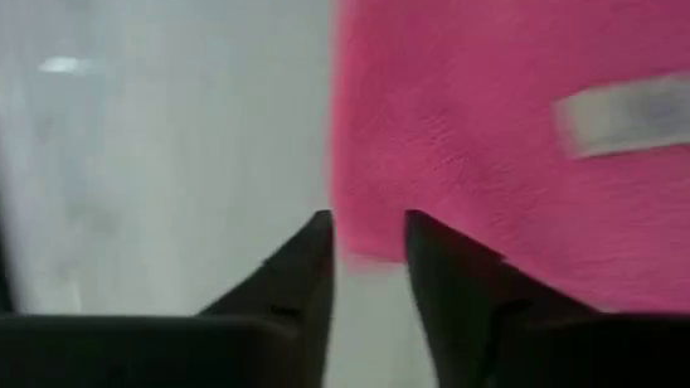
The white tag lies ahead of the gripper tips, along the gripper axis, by 0.026m.
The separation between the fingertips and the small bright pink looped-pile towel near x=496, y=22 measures 0.088m.
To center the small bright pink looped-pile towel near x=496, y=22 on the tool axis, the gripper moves 0.047m to the right and 0.054m up.
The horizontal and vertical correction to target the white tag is 0.092m to the right and 0.029m up.
